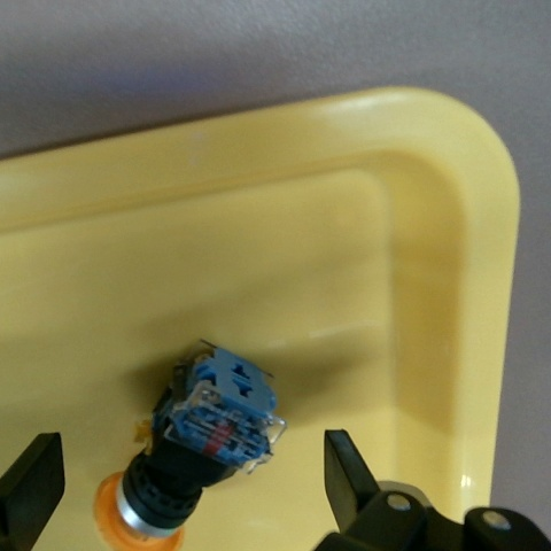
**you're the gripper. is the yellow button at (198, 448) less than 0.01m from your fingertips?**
Nope.

